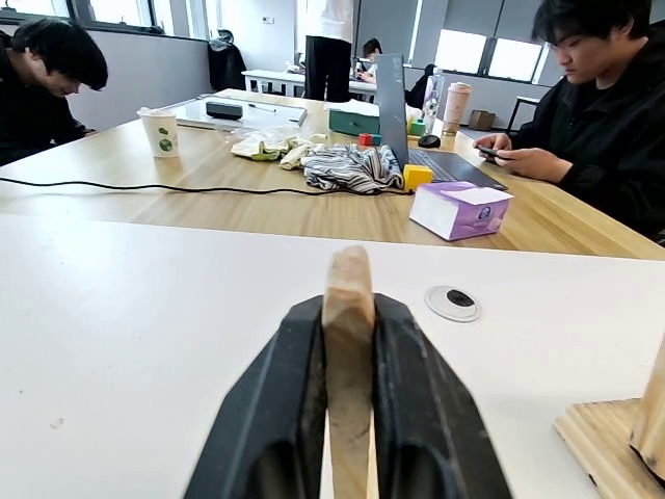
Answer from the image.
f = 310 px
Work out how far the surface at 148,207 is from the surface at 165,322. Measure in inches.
11.1 inches
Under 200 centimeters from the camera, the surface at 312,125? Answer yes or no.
yes
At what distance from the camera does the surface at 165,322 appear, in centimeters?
27.4 centimeters
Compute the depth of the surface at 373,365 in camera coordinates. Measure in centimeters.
7.4 centimeters
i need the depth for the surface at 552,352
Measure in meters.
0.293 meters
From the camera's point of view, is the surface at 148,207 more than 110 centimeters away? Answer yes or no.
no
